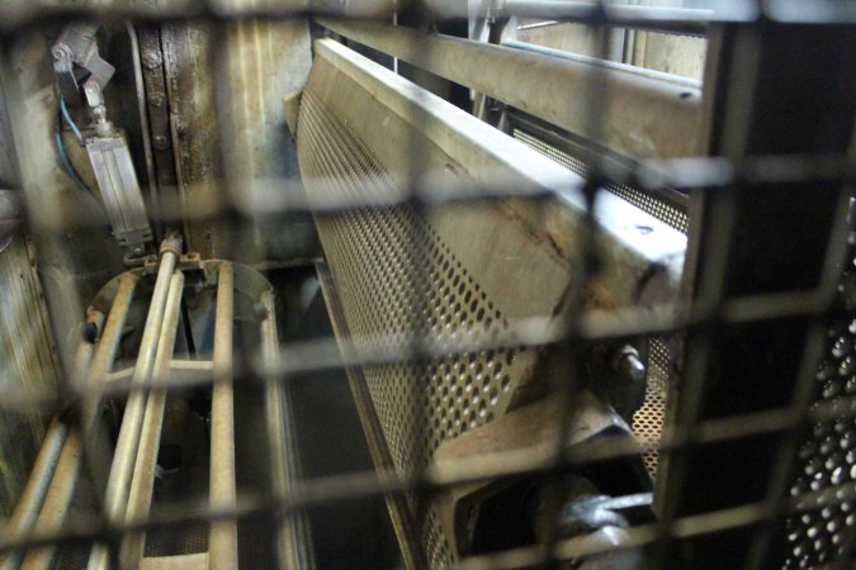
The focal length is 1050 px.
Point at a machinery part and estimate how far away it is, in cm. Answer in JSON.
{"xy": [449, 253], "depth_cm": 217.5}
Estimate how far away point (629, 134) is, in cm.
163.8
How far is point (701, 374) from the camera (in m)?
1.693
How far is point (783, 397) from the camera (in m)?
1.745
